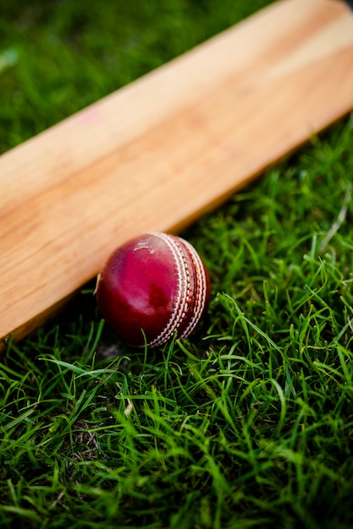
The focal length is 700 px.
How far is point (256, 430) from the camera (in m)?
0.408
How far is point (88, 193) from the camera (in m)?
0.505
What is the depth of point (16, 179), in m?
0.508
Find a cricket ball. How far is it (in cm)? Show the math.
Position in the image: (153, 290)
Edges: (113, 329), (195, 249)
Span in the image = √((195 - 113)² + (329 - 249)²) = 115 px
True span ≈ 7.1 cm
Distance = focal length × true span / span in the image = 700 × 7.1 / 115 = 43.2 cm
